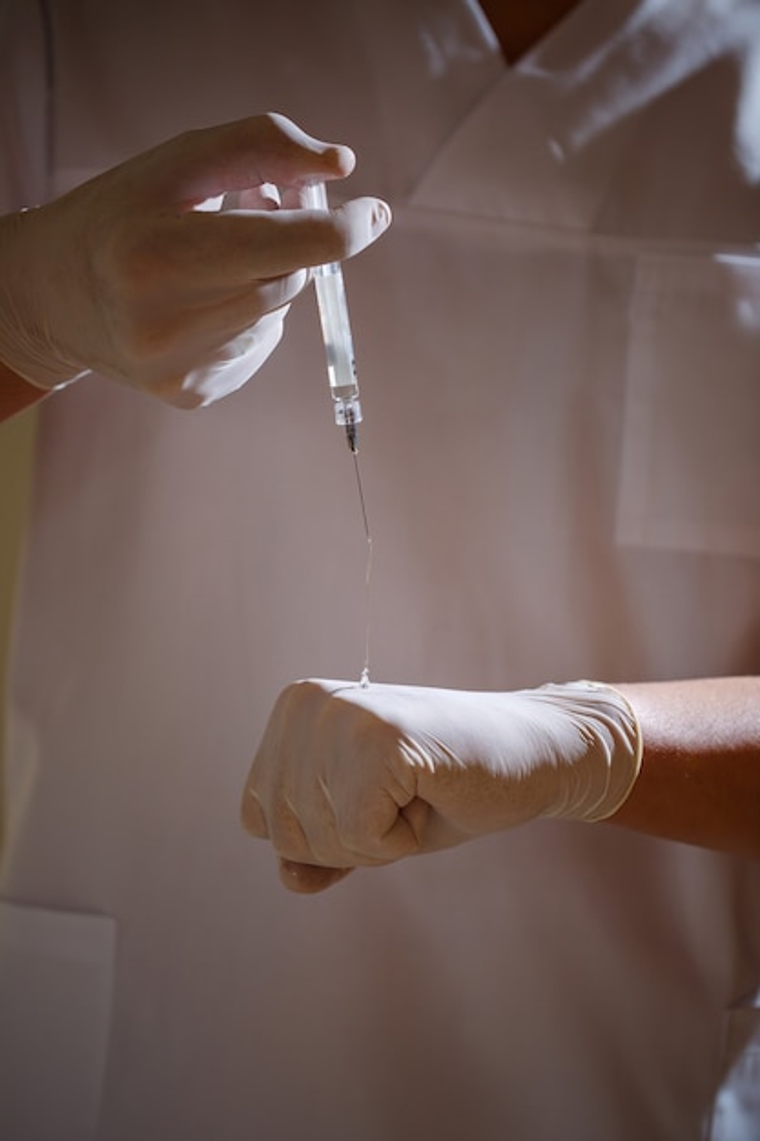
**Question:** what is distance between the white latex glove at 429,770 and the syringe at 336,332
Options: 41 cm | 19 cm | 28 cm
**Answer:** 19 cm

